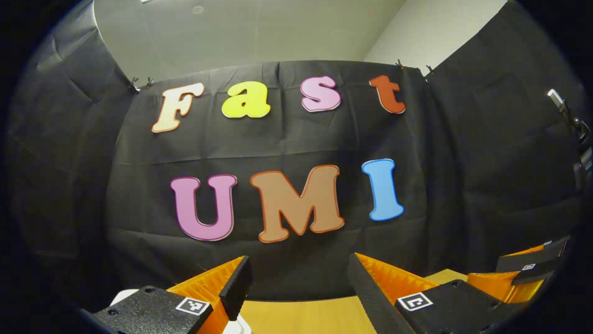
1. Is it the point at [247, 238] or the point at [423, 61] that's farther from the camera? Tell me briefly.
Farther: the point at [423, 61]
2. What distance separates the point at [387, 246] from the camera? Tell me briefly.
It's roughly 634 millimeters from the lens.
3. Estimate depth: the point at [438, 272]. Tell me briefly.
Approximately 552 millimeters.
